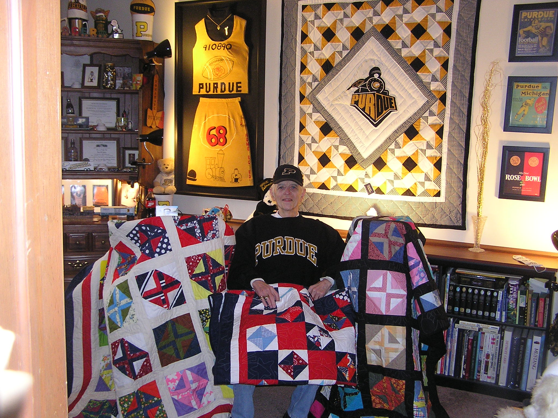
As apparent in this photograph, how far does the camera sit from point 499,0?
2.69 m

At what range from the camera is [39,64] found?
1.81ft

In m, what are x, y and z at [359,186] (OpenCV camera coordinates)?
(0.56, -0.15, 3.12)

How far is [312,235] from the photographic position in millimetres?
2406

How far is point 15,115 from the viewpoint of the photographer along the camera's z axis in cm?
51

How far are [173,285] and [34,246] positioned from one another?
162cm

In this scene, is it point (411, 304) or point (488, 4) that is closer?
point (411, 304)

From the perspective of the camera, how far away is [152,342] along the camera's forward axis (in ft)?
6.64

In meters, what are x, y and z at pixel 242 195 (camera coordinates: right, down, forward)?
(-0.29, -0.11, 3.52)

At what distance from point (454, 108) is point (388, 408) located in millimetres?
1836

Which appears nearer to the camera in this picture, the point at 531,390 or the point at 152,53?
the point at 531,390

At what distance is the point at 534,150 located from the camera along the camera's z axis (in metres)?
2.68

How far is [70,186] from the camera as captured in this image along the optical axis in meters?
3.63

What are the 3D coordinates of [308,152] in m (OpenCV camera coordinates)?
(0.21, -0.41, 3.26)

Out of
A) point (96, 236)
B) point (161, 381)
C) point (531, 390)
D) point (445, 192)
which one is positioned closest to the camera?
point (161, 381)

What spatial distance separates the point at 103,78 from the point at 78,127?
0.44 metres

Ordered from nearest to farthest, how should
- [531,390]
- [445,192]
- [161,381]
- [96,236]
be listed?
[161,381] → [531,390] → [445,192] → [96,236]

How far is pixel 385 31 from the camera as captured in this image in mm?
2955

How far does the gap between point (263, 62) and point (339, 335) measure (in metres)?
2.20

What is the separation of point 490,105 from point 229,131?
1.85 metres

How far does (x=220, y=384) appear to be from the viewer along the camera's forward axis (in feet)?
6.22

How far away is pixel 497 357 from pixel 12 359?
8.60ft

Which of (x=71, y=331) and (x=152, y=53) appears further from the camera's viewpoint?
(x=152, y=53)
